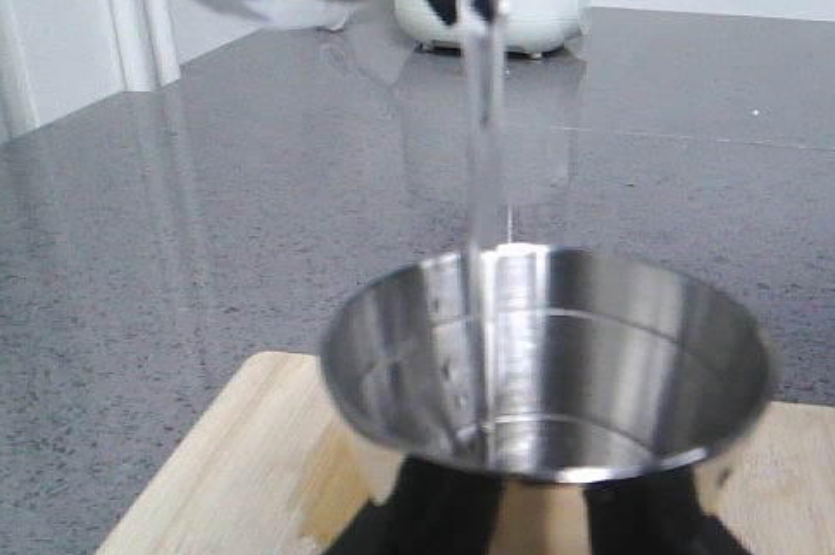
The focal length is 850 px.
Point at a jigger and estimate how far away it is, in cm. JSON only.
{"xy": [542, 526], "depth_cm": 7.4}
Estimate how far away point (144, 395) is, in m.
0.357
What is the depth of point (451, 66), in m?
0.875
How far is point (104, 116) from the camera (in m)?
0.680
